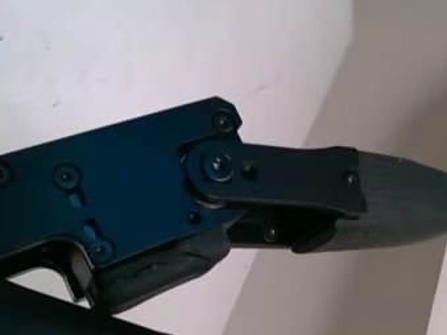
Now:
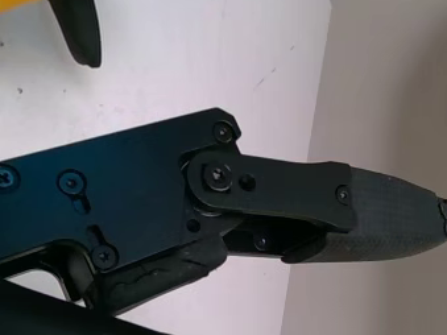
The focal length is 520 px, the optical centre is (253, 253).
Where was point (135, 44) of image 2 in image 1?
[135, 21]
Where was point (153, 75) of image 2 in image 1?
[147, 56]
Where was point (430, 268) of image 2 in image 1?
[380, 308]
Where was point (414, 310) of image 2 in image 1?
out of view
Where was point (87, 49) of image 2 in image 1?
moved
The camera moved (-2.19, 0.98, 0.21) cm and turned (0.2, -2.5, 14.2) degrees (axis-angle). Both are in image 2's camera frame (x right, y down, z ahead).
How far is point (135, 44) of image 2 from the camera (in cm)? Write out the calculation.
Match in image 1: (135, 21)
Lens distortion: small
Corrected for the turn = (135, 21) rotated by (-0.2, 2.5, -14.2) degrees = (106, 59)
Disparity in x = 106 - 135 = -29 px
Pixels from centre = 106 - 253 = -147 px
Depth = (focal length * move right - pixels from centre * move ahead) / disparity = (520 * (-2.19) - (-147) * 0.21) / (-29) = (-1138.8 - (-30.87)) / (-29) = -1107.93 / (-29) = 38.2 cm
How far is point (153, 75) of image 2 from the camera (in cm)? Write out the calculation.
Match in image 1: (147, 56)
Lens distortion: small
Corrected for the turn = (147, 56) rotated by (-0.2, 2.5, -14.2) degrees = (126, 89)
Disparity in x = 126 - 153 = -27 px
Pixels from centre = 126 - 253 = -127 px
Depth = (focal length * move right - pixels from centre * move ahead) / disparity = (520 * (-2.19) - (-127) * 0.21) / (-27) = (-1138.8 - (-26.67)) / (-27) = -1112.13 / (-27) = 41.2 cm
